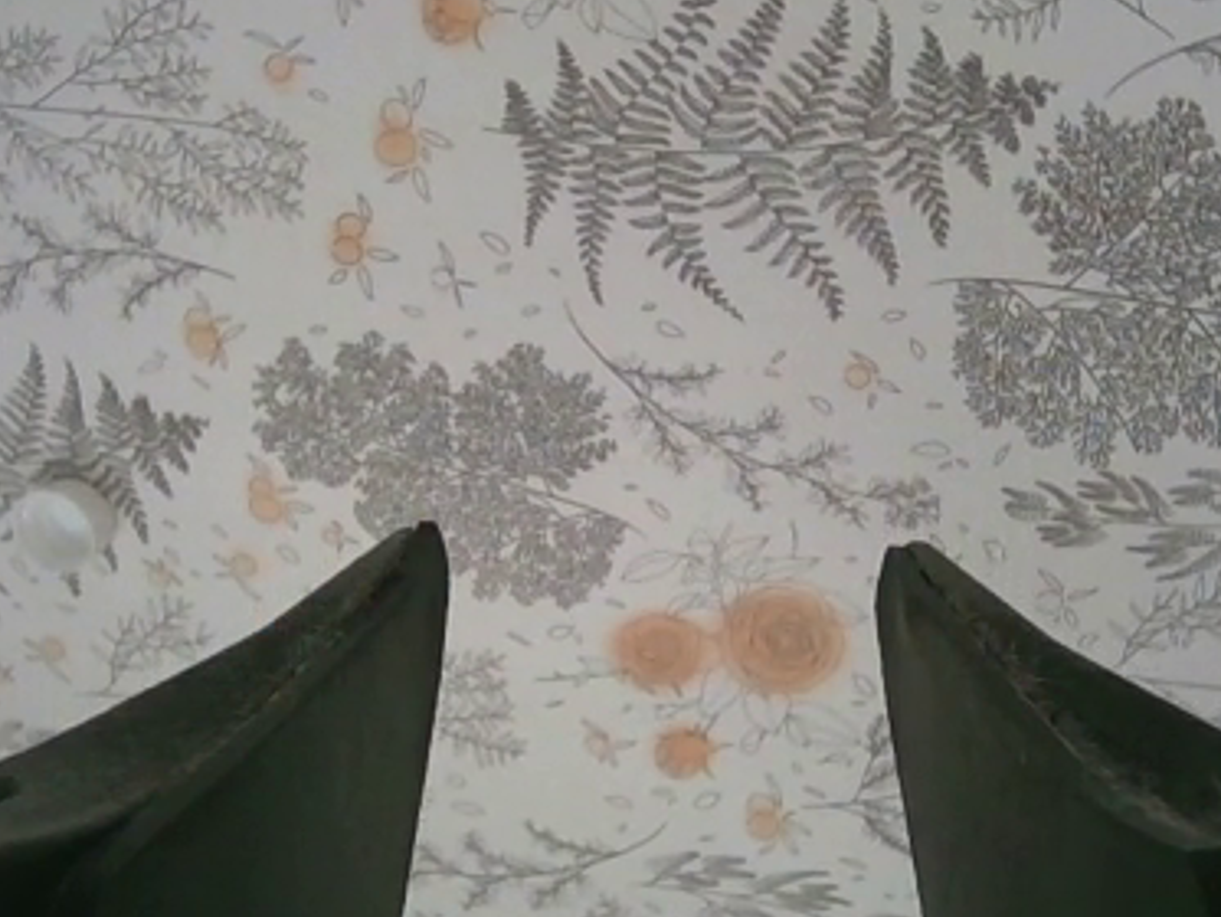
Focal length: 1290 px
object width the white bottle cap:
31 mm
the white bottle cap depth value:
436 mm
